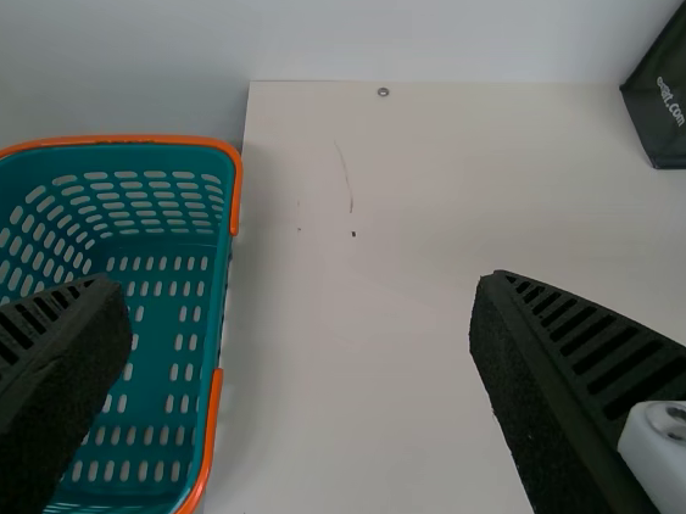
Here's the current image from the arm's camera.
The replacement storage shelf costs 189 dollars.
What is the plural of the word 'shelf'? The plural of 'shelf' is 'shelves'.
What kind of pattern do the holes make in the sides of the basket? Rows of small elongated slots
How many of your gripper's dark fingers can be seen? Two
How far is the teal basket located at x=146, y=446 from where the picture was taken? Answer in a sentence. The scene depth at the teal basket located at x=146, y=446 is 51.7 cm.
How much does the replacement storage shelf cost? 189 dollars
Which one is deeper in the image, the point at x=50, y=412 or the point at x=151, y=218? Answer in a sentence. Depth comparison of the point at x=151, y=218 and the point at x=50, y=412: the farther is the point at x=151, y=218.
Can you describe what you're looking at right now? I see a pale surface with a teal, orange-rimmed basket on the left, a dark item with white lettering in the top right corner, and my gripper's dark fingers in front.
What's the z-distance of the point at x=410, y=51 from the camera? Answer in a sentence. The point at x=410, y=51 is at a depth of 56.2 cm.
